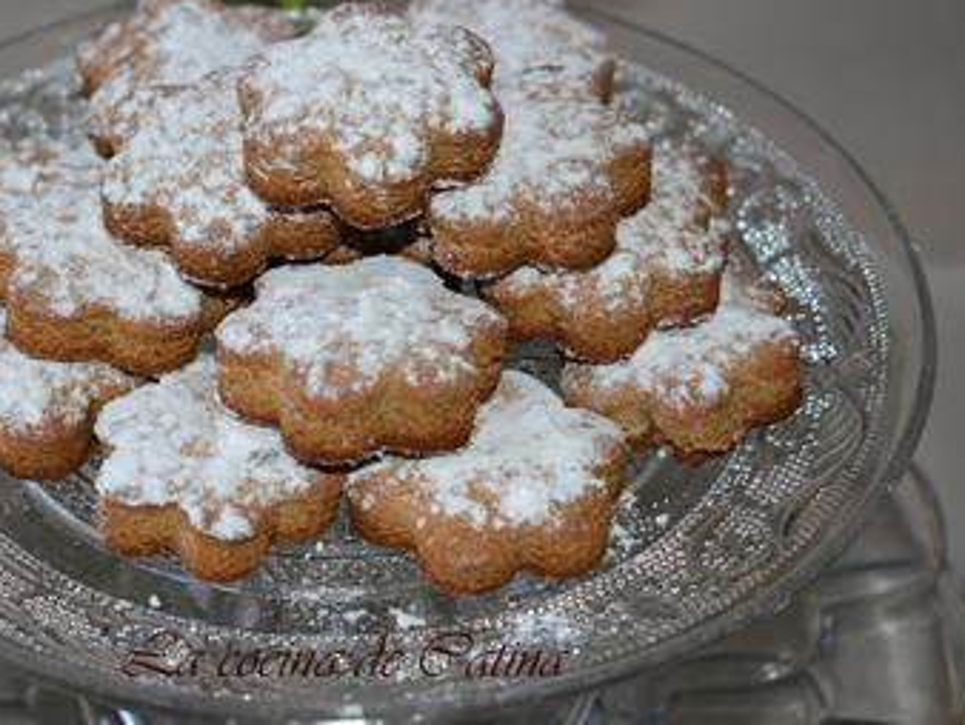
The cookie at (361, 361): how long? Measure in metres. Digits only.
0.059

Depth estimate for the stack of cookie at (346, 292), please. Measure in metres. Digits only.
0.572

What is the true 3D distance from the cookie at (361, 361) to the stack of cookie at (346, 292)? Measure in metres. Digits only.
0.026

